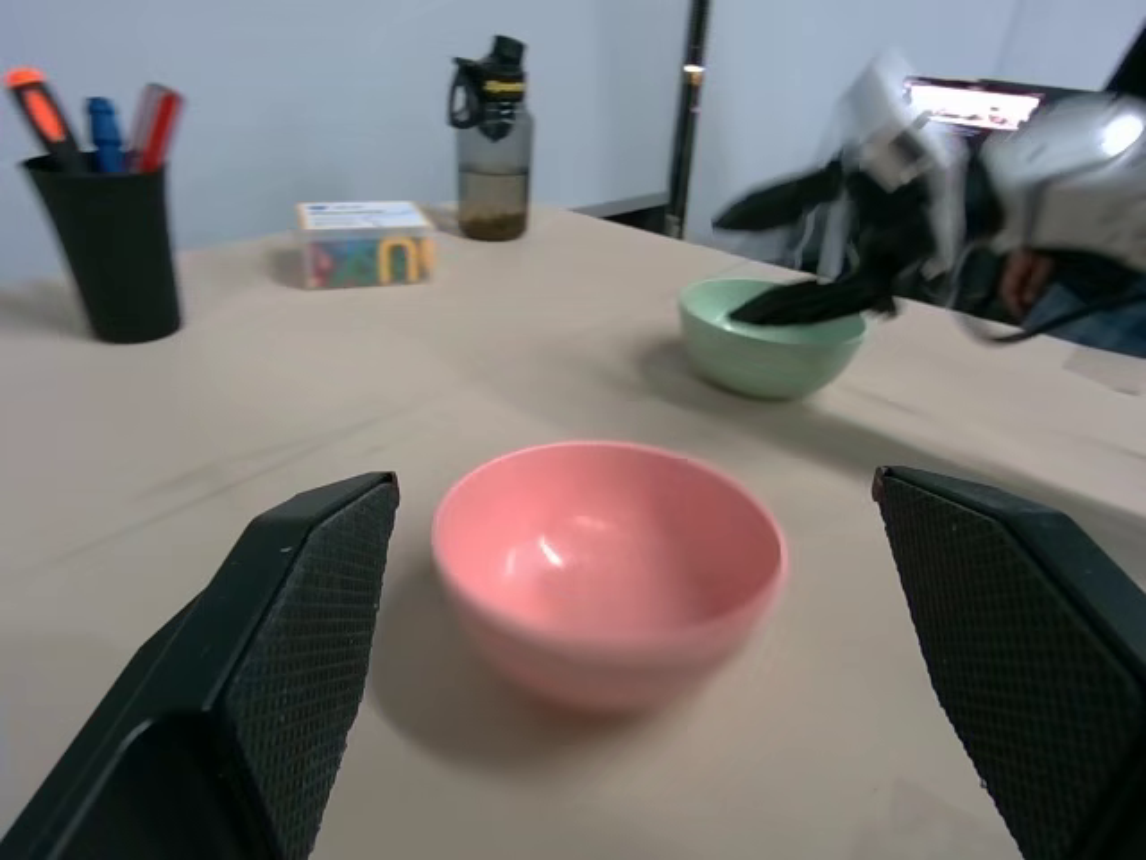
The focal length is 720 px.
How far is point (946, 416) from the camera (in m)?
0.471
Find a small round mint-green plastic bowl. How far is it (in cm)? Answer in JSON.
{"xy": [772, 335], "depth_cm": 44.5}
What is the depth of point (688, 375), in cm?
50.7
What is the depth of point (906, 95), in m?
0.349
